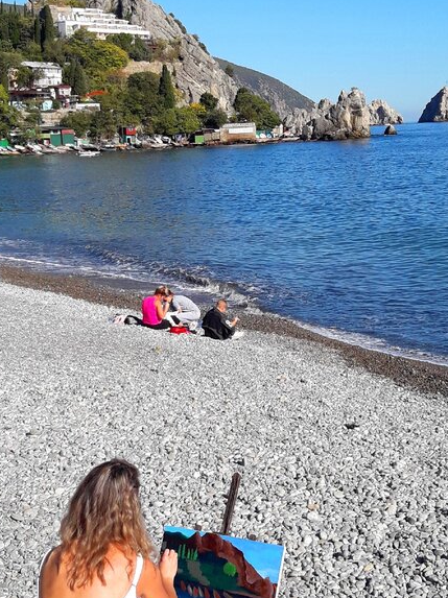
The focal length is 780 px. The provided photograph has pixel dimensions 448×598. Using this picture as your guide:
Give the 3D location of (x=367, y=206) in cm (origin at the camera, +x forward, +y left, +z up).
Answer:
(4872, -896, 585)

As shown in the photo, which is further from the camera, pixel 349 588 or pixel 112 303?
pixel 112 303

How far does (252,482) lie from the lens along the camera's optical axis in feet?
29.4

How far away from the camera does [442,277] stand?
25.2 metres

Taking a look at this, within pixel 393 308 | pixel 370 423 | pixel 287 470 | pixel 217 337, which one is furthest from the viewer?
pixel 393 308

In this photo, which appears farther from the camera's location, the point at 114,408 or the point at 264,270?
the point at 264,270

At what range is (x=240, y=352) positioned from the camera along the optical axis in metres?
15.8

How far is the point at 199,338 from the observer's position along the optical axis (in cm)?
1701

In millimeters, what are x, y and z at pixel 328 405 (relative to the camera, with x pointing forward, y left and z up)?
(12113, -1585, -1598)

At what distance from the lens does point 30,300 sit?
71.5 feet

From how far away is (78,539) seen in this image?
447 centimetres

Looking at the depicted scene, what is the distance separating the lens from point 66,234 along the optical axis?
127 feet

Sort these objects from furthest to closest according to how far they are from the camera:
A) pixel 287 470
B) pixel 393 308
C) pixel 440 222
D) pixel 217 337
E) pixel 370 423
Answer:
pixel 440 222
pixel 393 308
pixel 217 337
pixel 370 423
pixel 287 470

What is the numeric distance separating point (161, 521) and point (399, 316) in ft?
44.7

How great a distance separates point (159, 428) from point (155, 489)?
2015mm

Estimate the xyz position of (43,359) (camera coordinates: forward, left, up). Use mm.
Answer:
(14249, 3254, -1071)

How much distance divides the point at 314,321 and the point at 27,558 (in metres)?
14.0

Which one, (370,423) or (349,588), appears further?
(370,423)

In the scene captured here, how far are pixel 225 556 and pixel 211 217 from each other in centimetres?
3924

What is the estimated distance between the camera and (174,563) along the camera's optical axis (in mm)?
4850

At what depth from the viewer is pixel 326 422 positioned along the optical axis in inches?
443

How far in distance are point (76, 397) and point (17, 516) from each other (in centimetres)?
407

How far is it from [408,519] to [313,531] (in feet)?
3.40
